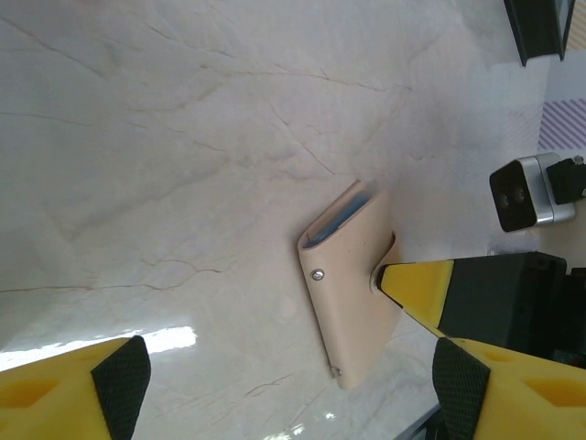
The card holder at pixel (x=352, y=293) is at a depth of 0.205 m.
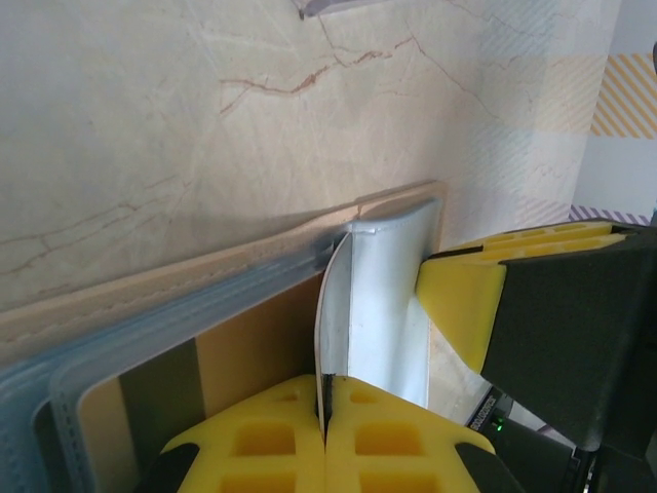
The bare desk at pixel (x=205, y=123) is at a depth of 0.070 m.
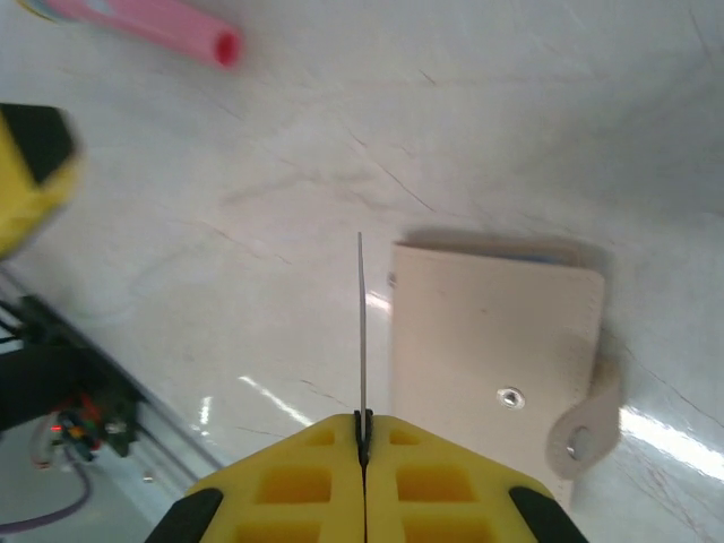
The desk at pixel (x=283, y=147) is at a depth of 0.226 m.
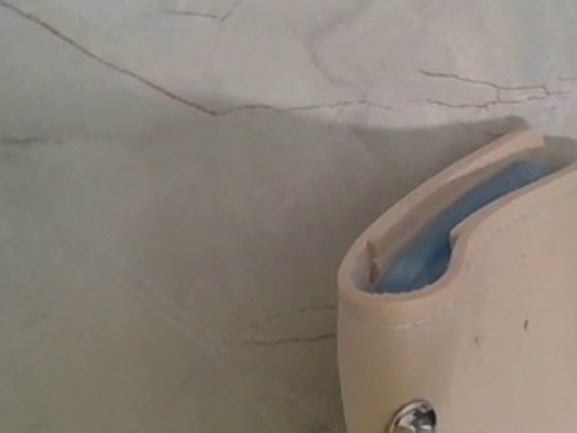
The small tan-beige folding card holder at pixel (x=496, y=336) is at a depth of 0.118 m.
